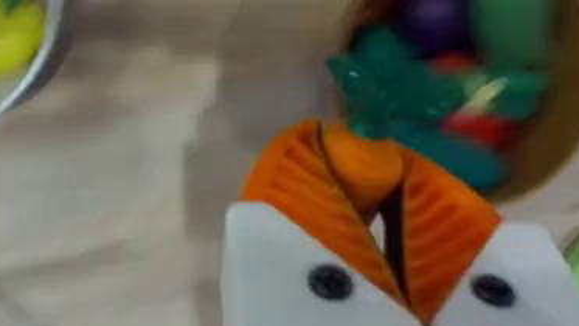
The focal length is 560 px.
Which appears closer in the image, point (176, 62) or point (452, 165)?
point (452, 165)

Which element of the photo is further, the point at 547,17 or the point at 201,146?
the point at 201,146

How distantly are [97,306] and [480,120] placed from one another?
265 mm

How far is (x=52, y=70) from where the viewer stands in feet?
1.14

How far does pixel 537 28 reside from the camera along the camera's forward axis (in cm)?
32.9

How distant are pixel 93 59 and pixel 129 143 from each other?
0.06 m

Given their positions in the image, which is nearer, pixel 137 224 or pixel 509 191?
pixel 509 191

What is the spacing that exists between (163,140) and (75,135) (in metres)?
0.06

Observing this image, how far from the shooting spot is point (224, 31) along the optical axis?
1.275ft

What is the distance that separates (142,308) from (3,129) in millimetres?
154

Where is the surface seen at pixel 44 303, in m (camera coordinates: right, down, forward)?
(-0.164, 0.095, 0.361)

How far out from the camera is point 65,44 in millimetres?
365

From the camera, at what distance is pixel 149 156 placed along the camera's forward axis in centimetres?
37.8

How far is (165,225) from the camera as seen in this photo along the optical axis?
37.8 cm

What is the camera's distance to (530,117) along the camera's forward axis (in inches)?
13.79

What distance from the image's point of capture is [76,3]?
1.224ft

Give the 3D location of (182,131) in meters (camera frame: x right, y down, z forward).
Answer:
(-0.074, -0.022, 0.382)

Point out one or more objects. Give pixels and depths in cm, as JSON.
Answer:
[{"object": "bucket", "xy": [562, 123], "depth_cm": 33.4}]
